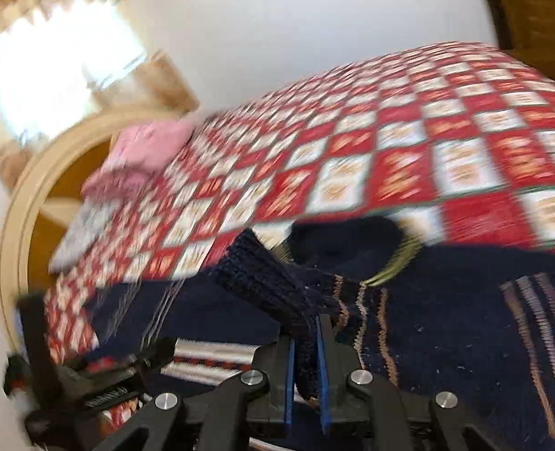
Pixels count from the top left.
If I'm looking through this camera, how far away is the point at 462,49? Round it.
The depth is 0.70 metres.
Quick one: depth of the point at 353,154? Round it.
Estimated at 0.46 metres.
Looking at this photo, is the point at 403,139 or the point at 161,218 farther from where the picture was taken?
That's the point at 161,218.
